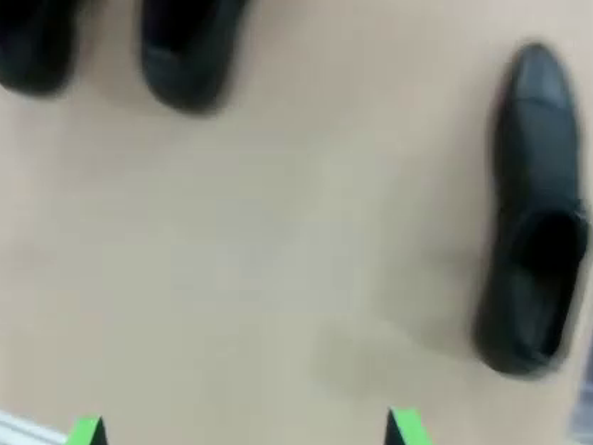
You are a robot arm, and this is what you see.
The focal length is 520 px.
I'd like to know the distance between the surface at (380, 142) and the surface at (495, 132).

~101 mm.

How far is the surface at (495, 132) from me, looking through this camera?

~417 mm.

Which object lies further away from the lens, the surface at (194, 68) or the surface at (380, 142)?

The surface at (380, 142).

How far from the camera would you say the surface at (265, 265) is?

~425 mm.

